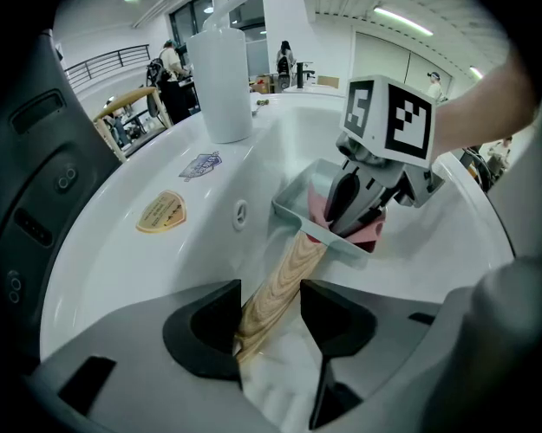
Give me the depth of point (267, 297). 9.0 cm
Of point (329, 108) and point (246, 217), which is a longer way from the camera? point (329, 108)
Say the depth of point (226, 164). 10.4 cm
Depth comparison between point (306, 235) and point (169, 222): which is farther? point (306, 235)
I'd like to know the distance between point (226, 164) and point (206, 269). 8.5 cm
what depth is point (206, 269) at 7.9 cm
